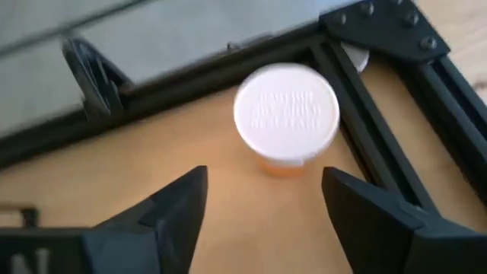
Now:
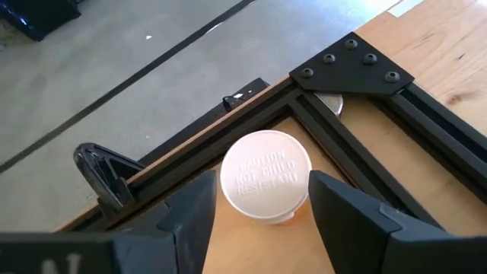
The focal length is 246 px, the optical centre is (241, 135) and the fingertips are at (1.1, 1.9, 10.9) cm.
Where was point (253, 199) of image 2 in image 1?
[265, 134]
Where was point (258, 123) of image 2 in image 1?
[276, 60]
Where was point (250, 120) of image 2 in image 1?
[266, 55]
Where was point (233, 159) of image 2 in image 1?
[255, 87]
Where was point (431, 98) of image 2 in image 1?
[461, 75]
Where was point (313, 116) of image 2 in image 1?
[334, 67]
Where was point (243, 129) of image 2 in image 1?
[258, 63]
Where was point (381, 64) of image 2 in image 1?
[420, 28]
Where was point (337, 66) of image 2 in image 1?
[373, 20]
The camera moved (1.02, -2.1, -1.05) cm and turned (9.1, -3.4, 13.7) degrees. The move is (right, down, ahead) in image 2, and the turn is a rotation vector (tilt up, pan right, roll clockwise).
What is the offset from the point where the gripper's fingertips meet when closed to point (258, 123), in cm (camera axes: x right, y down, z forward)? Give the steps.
In image 1: (276, 60)
Lens distortion: small
With the camera's turn undone = (276, 60) rotated by (-9.1, 3.4, -13.7) degrees = (276, 93)
Disparity in y = 93 − 123 = -30 px
Pixels from centre = 93 − 135 = -42 px
Depth = (focal length × move down − pixels from centre × move ahead) / disparity = (246 × (-2.1) − (-42) × (-1.05)) / (-30) = (-516.6 − 44.1) / (-30) = -560.7 / (-30) = 18.7 cm
Right of the camera = (x − centre x) × depth / focal length = (258 − 241) × 18.7 / 246 = 1.3 cm
Down from the camera = (y − centre y) × depth / focal length = (123 − 135) × 18.7 / 246 = -0.9 cm
Offset = (right, down, depth) − fingertips = (1.3, -0.9, 18.7) − (1.1, 1.9, 10.9) = (0.2, -2.8, 7.8) cm
Would closing now pinch that exact spot? no
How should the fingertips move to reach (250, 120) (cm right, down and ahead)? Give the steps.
In image 1: (266, 55)
Lens distortion: small
With the camera's turn undone = (266, 55) rotated by (-9.1, 3.4, -13.7) degrees = (265, 91)
Disparity in y = 91 − 120 = -29 px
Pixels from centre = 91 − 135 = -44 px
Depth = (focal length × move down − pixels from centre × move ahead) / disparity = (246 × (-2.1) − (-44) × (-1.05)) / (-29) = (-516.6 − 46.2) / (-29) = -562.8 / (-29) = 19.4 cm
Right of the camera = (x − centre x) × depth / focal length = (250 − 241) × 19.4 / 246 = 0.7 cm
Down from the camera = (y − centre y) × depth / focal length = (120 − 135) × 19.4 / 246 = -1.2 cm
Offset = (right, down, depth) − fingertips = (0.7, -1.2, 19.4) − (1.1, 1.9, 10.9) = (-0.4, -3.1, 8.5) cm
Would closing now pinch that exact spot? no
